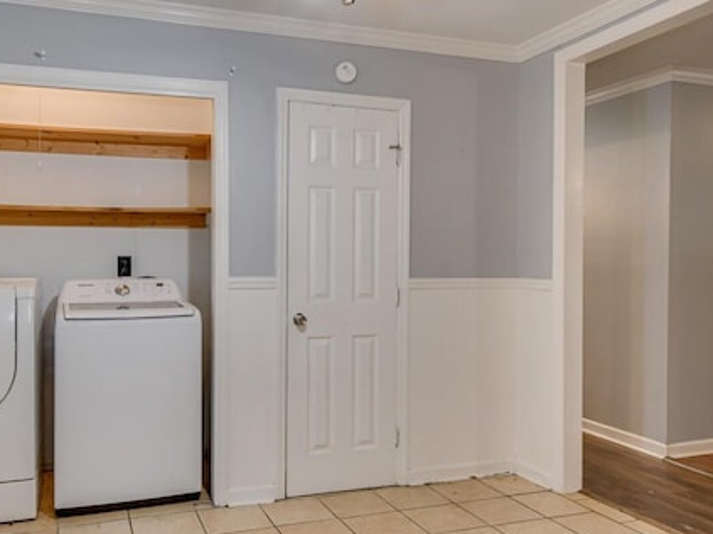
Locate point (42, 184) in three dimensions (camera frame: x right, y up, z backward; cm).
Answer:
(-181, 48, -395)

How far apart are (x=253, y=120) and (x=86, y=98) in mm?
1235

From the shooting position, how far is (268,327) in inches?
139

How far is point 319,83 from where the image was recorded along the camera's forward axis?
361 centimetres

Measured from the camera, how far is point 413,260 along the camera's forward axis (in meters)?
3.82

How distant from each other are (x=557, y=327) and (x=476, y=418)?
0.71 metres

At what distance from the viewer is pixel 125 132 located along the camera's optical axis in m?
3.80

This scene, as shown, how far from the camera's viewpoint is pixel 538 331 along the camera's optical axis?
12.6 ft

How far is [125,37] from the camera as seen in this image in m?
3.27

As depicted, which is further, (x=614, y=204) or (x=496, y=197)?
(x=614, y=204)

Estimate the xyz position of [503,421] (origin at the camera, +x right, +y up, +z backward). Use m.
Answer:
(0.83, -0.88, -4.04)

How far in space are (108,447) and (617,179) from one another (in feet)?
12.1

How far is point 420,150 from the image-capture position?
3.84 m

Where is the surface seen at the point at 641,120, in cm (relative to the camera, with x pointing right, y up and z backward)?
(189, 98, -469)

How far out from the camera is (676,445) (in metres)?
4.51

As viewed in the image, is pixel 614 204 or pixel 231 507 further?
pixel 614 204

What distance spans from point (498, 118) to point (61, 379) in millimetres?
2710

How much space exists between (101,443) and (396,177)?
2.00 meters

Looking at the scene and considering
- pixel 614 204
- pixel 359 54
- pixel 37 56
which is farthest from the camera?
pixel 614 204

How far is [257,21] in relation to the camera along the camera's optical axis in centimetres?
345

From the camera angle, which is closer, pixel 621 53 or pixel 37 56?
pixel 37 56

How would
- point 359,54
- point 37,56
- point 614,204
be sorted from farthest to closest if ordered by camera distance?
point 614,204
point 359,54
point 37,56

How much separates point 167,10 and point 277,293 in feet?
4.85
